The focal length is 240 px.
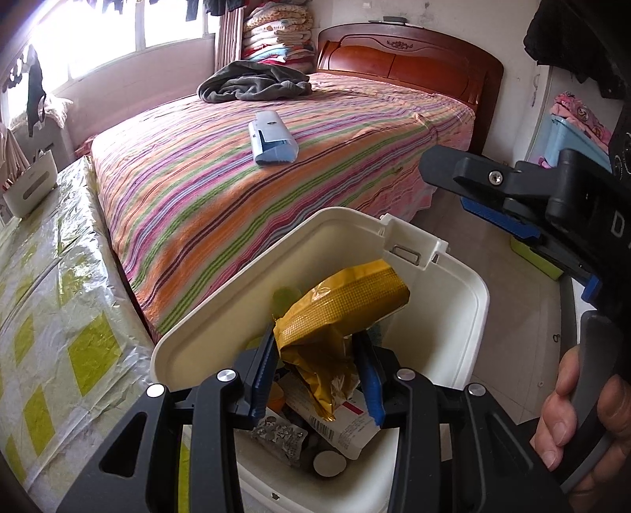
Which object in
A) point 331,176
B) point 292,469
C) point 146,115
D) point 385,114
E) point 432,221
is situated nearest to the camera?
point 292,469

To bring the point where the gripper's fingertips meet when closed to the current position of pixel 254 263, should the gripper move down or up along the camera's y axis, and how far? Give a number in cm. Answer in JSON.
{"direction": "up", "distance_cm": 3.8}

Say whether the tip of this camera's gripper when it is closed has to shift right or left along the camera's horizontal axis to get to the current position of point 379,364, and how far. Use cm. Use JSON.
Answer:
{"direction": "right", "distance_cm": 2.5}

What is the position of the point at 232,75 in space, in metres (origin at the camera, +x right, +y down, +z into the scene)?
(-0.315, -0.734, 0.663)

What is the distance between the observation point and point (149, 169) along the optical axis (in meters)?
0.295

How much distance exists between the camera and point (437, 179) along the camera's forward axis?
8.5cm

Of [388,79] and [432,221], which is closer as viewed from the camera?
[432,221]

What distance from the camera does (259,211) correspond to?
9.88 inches

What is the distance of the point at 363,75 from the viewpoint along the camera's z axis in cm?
154.0

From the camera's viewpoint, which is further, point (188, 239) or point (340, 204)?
point (340, 204)

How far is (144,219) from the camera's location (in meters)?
0.227

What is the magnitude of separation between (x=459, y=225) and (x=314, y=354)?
130.1cm

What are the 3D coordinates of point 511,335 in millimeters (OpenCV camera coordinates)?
(788, 269, 708)

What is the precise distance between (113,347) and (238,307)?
0.105 meters

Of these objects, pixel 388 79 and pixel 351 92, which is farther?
pixel 388 79

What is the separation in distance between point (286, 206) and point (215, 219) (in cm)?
8.5

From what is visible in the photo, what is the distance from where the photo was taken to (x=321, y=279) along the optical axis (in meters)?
0.233

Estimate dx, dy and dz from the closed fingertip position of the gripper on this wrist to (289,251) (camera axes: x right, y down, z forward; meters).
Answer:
(-0.021, -0.048, 0.062)

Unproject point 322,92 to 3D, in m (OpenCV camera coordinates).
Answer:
(0.026, -0.692, 0.772)

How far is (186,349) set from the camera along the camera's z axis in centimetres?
13.5

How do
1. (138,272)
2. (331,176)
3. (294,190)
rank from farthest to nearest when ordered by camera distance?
(331,176) > (294,190) > (138,272)

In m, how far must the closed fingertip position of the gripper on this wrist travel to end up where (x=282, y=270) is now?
0.075

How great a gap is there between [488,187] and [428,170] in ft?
0.096

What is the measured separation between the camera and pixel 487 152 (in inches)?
55.62

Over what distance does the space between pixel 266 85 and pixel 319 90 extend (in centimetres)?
30.4

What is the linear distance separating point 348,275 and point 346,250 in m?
0.146

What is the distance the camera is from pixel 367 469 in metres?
0.142
